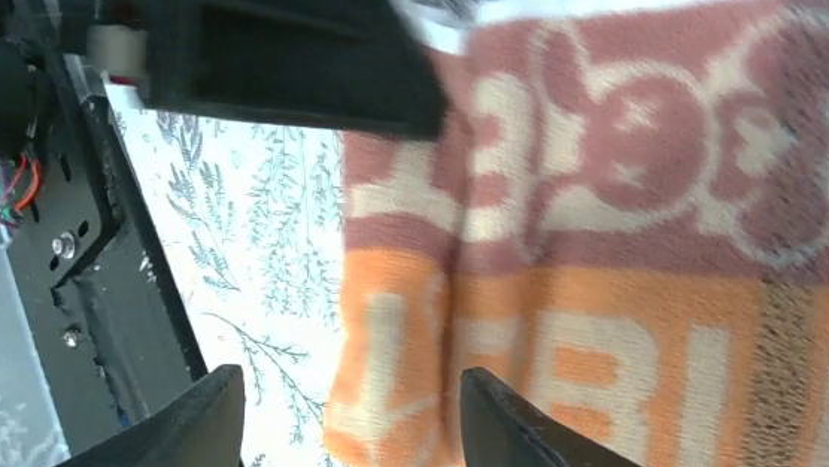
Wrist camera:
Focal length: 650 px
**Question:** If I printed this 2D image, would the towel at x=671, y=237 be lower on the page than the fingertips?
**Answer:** No

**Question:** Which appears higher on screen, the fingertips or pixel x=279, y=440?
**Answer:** The fingertips

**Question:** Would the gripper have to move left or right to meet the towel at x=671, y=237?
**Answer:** Right

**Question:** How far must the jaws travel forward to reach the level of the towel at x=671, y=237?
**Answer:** 1.1 in

